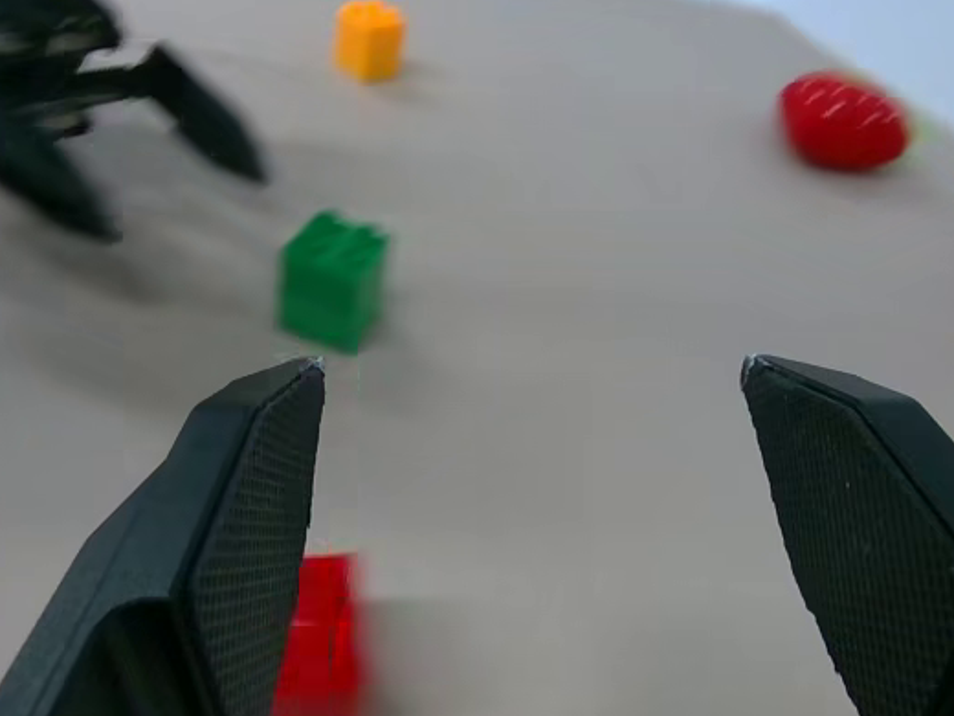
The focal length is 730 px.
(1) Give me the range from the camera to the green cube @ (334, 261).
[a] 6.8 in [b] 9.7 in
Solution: b
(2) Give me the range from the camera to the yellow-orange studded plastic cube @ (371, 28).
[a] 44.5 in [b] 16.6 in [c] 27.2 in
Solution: b
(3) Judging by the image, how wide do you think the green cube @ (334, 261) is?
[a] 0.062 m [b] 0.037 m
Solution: b
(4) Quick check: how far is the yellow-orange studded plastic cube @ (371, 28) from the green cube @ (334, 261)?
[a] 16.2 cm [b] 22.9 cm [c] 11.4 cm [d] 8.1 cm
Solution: b
